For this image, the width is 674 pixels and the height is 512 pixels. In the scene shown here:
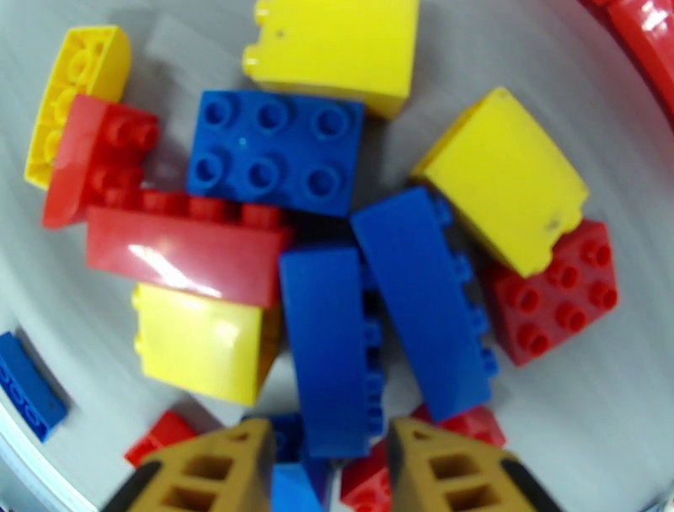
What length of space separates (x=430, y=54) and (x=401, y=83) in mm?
39

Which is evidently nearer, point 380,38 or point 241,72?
point 380,38

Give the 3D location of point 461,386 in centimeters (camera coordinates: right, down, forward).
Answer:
(3.5, 3.5, 8.8)

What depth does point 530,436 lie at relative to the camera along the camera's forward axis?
0.409 feet

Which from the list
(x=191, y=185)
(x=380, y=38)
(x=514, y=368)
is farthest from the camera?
(x=514, y=368)

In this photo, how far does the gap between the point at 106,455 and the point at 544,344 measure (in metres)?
0.230

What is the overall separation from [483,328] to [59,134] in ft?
0.518

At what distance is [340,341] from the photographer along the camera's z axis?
87 mm

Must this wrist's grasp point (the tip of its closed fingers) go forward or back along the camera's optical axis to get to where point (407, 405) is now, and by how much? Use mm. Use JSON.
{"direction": "forward", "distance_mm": 35}

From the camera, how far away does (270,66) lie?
7.6 centimetres

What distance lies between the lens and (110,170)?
0.092 metres

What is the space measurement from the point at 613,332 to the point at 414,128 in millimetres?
123

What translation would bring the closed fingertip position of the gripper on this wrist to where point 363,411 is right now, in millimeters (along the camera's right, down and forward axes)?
(6, -7, 1)

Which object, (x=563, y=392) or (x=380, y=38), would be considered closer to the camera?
(x=380, y=38)

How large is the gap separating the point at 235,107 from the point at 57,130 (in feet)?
0.263

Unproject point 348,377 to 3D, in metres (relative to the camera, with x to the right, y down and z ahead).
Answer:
(0.004, 0.031, 0.089)

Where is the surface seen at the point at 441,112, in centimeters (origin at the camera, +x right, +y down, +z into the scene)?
(3.5, -4.7, 10.3)

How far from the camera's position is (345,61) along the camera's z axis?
7.5 centimetres

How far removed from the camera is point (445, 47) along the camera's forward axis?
0.098 metres

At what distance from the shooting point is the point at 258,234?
3.31 inches

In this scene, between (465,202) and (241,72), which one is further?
(241,72)

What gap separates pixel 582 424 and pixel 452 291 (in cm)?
12.5

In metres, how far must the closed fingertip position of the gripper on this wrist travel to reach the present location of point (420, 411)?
0.043

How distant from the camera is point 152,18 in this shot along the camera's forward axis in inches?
3.97

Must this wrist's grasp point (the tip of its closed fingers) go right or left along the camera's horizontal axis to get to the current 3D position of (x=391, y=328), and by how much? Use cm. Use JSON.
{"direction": "right", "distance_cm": 1.7}

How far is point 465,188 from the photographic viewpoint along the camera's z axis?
0.259 feet

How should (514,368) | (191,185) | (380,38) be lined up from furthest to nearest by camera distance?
(514,368) > (191,185) > (380,38)
